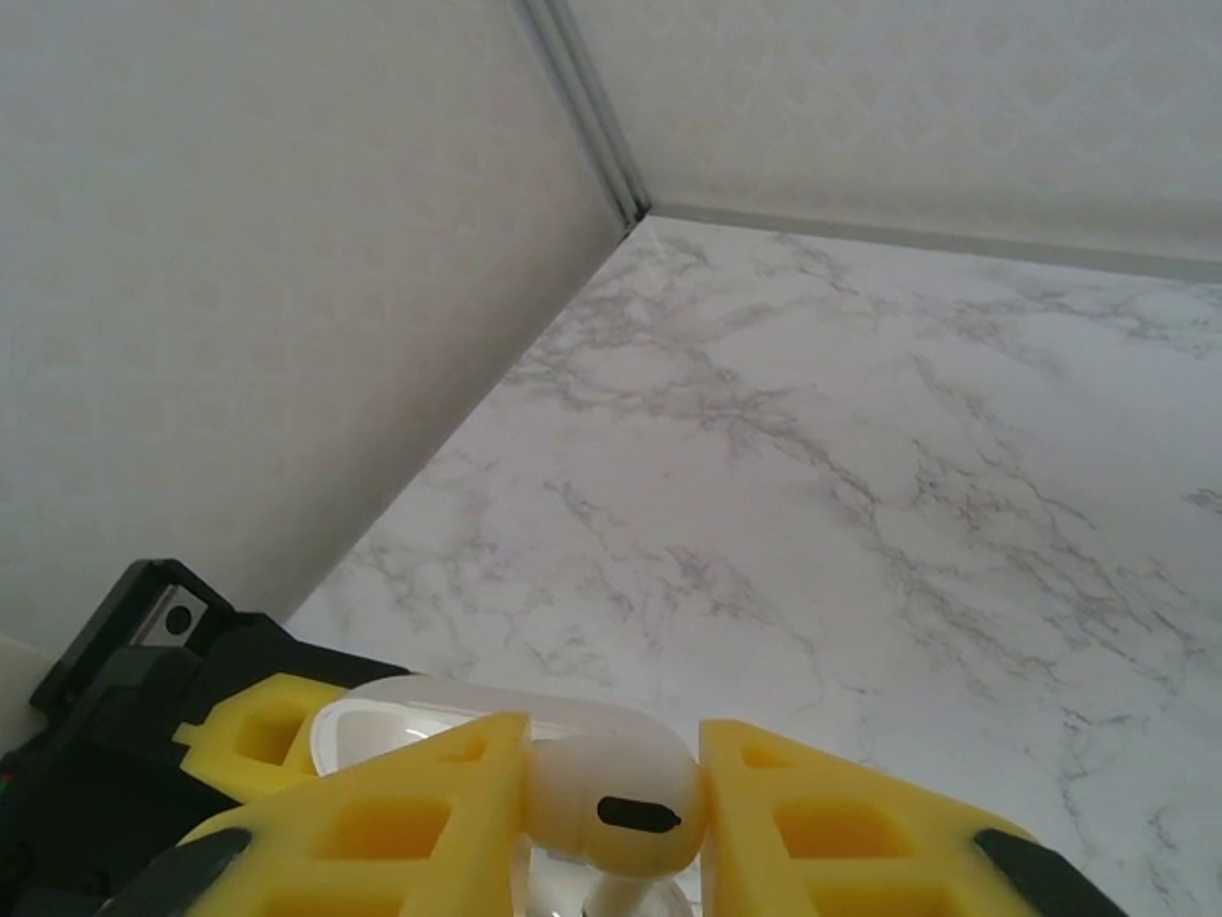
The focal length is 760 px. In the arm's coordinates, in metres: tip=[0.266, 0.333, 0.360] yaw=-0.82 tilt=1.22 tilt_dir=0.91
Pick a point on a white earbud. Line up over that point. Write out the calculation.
White earbud: pixel (596, 780)
Going straight down, the gripper lands at: (614, 750)
Gap right in the picture ≈ 0.003 m
Gap up in the picture ≈ -0.008 m
Picture right, in the arm's axes = (cos(yaw), sin(yaw)) = (cos(-0.82), sin(-0.82)) = (0.682, -0.731)
Picture up, in the arm's axes = (-sin(yaw), cos(yaw)) = (0.731, 0.682)
Move = gap right · picture right + gap up · picture up = 0.003 · (0.682, -0.731) + (-0.008) · (0.731, 0.682) = (-0.004, -0.008) m
Goal = tip + move = (0.266, 0.333) + (-0.004, -0.008) = (0.262, 0.325) m
Distance to move = √((-0.004)² + (-0.008)²) = 0.009 m
Lined up to begin with (within 0.02 m)? 0.009 < 0.02, so yes
